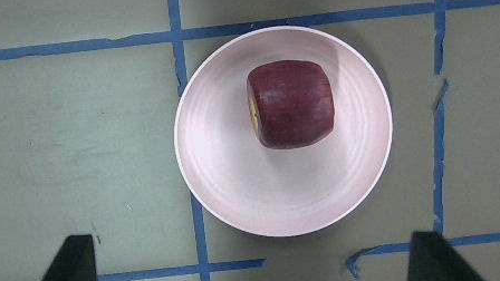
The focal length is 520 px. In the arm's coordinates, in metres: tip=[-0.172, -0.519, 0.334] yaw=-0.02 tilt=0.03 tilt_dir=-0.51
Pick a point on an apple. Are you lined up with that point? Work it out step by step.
Apple: pixel (291, 110)
Going straight down, the gripper lands at: (223, 83)
Gap right in the picture ≈ 0.053 m
Gap up in the picture ≈ -0.013 m
Picture right, in the arm's axes = (cos(yaw), sin(yaw)) = (cos(-0.02), sin(-0.02)) = (1.000, -0.020)
Picture up, in the arm's axes = (-sin(yaw), cos(yaw)) = (0.020, 1.000)
Move = gap right × picture right + gap up × picture up = 0.053 × (1.000, -0.020) + (-0.013) × (0.020, 1.000) = (0.053, -0.014) m
New position = tip + move = (-0.172, -0.519) + (0.053, -0.014) = (-0.119, -0.533) m
Length of the move = √(0.053² + (-0.014)²) = 0.055 m
Lined up (within 0.02 m)? 0.055 ≥ 0.02, so no
